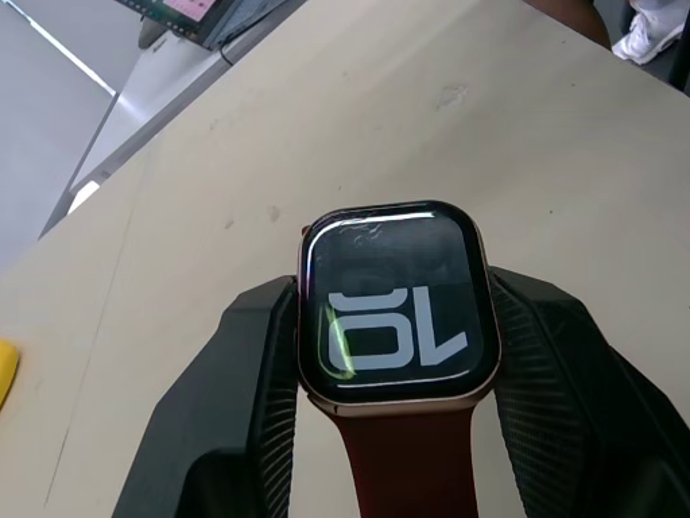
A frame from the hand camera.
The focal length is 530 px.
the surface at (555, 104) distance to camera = 0.258m
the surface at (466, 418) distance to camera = 0.084m
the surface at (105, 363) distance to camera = 0.424m
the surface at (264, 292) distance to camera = 0.091m
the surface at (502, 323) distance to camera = 0.087m
